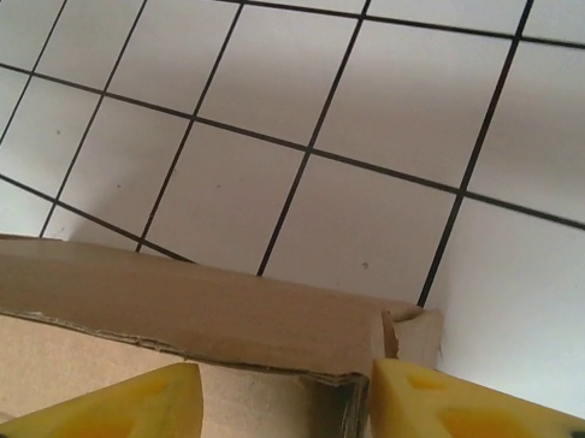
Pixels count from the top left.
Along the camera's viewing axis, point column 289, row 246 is 30.6 centimeters out.
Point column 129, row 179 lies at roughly 36.6 centimeters from the camera.
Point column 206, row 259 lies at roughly 32.6 centimeters from the camera.
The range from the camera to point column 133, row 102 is 38.2 centimeters.
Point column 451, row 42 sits 29.9 centimeters from the camera.
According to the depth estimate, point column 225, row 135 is 34.3 centimeters from the camera.
